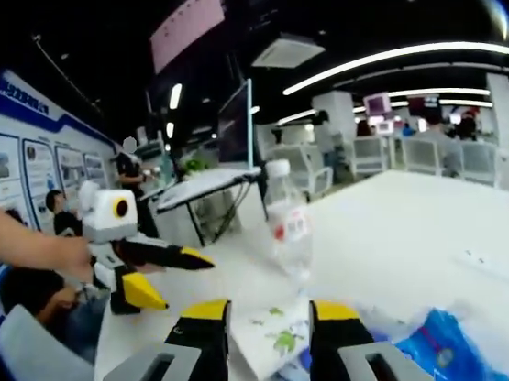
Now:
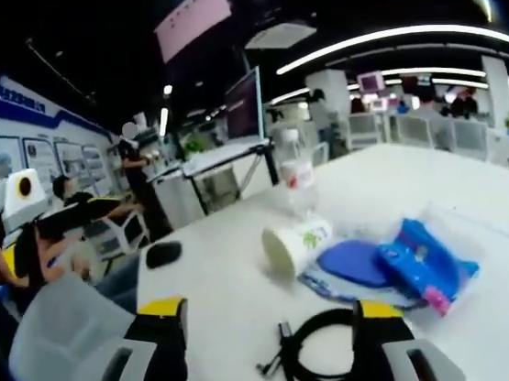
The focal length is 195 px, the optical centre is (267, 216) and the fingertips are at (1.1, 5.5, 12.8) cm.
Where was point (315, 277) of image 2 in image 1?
[291, 380]
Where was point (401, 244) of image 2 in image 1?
[420, 341]
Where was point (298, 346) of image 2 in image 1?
out of view
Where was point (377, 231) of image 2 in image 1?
[387, 303]
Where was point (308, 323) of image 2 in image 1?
out of view
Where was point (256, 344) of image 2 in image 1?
out of view
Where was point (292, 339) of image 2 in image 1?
out of view
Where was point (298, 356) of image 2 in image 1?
out of view
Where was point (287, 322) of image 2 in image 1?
out of view
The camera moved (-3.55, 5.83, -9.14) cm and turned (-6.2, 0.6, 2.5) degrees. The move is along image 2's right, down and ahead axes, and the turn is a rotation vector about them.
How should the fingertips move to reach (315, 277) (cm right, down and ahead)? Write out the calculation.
Match in image 1: (291, 380)
Lens distortion: too large to triangulate
Estimated depth ≈ 24.3 cm
Right of the camera ≈ 6.3 cm
Down from the camera ≈ 8.2 cm
Offset = (right, down, depth) − fingertips = (6.3, 8.2, 24.3) − (1.1, 5.5, 12.8) = (5.2, 2.7, 11.5) cm
Between the fingers? no
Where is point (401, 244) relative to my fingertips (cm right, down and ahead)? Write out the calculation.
Match in image 1: (420, 341)
Lens distortion: too large to triangulate
Estimated depth ≈ 20.8 cm
Right of the camera ≈ 17.4 cm
Down from the camera ≈ 3.7 cm
Offset = (right, down, depth) − fingertips = (17.4, 3.7, 20.8) − (1.1, 5.5, 12.8) = (16.3, -1.8, 8.0) cm
Between the fingers? no
